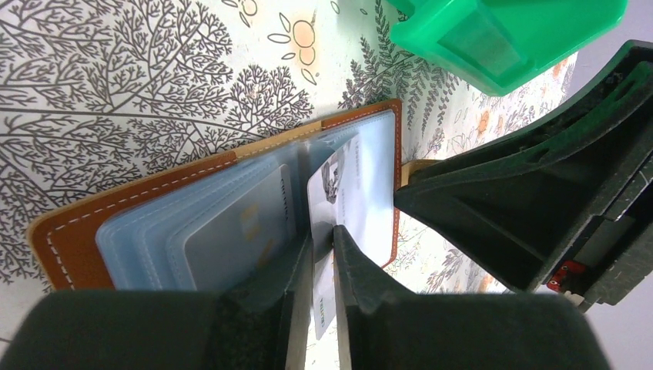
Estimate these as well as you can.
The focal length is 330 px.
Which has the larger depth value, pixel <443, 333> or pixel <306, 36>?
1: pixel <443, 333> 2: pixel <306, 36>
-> 2
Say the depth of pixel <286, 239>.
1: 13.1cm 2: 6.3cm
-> 1
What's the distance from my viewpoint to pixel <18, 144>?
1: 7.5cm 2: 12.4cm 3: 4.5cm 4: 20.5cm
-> 1
